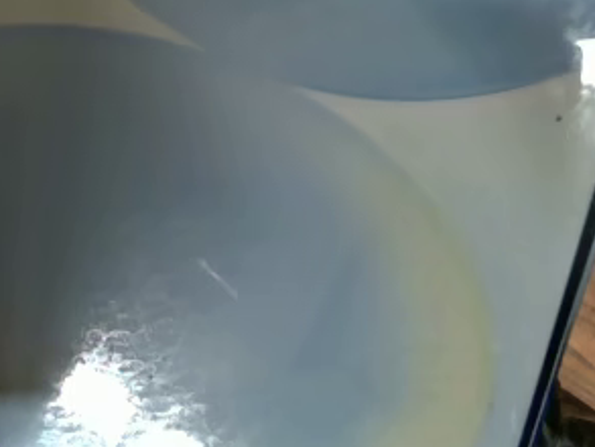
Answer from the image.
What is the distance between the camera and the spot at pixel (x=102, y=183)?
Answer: approximately 6.8 cm
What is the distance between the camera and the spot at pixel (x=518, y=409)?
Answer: approximately 8.6 cm
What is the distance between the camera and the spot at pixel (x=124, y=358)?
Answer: approximately 8.0 cm
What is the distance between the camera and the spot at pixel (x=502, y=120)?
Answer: approximately 6.5 cm
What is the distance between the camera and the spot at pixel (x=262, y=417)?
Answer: approximately 8.5 cm
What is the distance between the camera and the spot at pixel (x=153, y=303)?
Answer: approximately 7.6 cm
